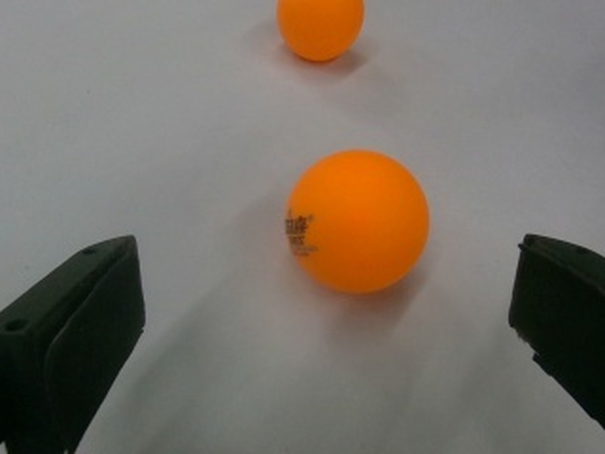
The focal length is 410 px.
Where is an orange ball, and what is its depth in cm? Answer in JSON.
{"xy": [358, 210], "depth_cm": 10.0}
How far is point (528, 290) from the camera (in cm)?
7.8
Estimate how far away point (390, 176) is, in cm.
10.4
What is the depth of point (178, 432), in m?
0.101
